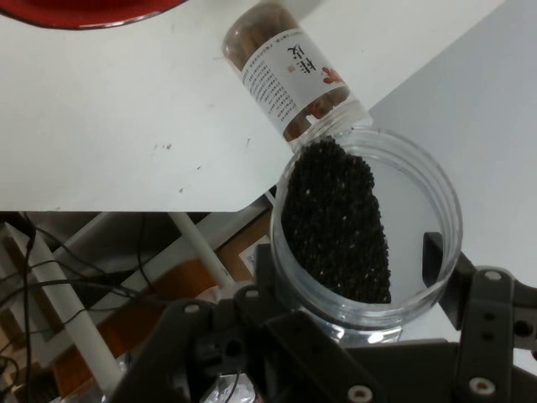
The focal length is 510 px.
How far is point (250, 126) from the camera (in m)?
0.579
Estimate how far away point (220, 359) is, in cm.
13.7
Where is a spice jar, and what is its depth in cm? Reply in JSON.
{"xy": [299, 90], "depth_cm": 36.5}
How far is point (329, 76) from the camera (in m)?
0.371
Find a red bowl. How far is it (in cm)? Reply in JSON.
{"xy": [60, 14], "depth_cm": 19.8}
